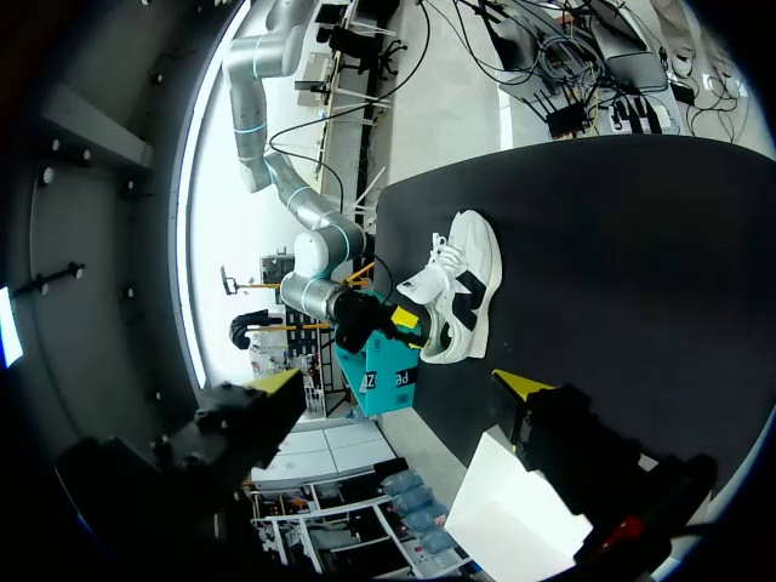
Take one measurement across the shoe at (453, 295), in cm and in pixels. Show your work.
Actual size ≈ 22.8 cm
Edge pixels: (442, 236), (465, 356)
Apparent size = √((465 - 442)² + (356 - 236)²) = 122 px
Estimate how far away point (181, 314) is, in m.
2.304
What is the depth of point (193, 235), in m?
2.527
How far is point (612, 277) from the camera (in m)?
0.240
